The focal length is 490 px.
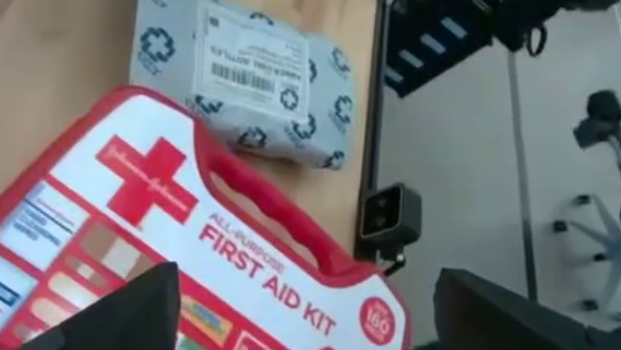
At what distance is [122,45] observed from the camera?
37.6 centimetres

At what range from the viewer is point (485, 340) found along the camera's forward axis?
87 mm

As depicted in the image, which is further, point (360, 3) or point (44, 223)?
point (360, 3)

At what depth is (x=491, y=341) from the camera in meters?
0.085

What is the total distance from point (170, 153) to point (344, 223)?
238mm

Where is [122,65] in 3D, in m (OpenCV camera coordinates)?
(-0.147, -0.085, 0.369)

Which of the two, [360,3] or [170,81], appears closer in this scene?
[170,81]

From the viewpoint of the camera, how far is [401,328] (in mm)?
321

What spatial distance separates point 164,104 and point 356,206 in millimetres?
258

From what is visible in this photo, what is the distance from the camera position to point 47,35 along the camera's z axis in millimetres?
338

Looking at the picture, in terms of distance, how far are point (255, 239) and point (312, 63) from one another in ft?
0.683

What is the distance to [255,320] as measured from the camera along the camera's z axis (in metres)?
0.254

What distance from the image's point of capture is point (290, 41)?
1.379 feet

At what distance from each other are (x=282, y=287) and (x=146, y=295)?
0.634 ft

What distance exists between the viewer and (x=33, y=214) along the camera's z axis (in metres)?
0.202

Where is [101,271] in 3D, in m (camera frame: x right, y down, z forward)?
(-0.095, 0.044, 0.210)

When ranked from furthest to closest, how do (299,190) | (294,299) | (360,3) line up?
(360,3) → (299,190) → (294,299)

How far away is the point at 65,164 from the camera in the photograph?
0.219 meters

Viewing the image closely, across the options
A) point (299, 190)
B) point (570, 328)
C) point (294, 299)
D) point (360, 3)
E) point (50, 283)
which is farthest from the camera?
point (360, 3)

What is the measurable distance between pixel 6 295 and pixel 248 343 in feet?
0.385

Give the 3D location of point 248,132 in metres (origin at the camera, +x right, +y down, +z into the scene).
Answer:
(-0.049, -0.032, 0.377)

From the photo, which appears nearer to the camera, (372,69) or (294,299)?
(294,299)

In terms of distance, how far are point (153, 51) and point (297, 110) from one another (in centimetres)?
12.6
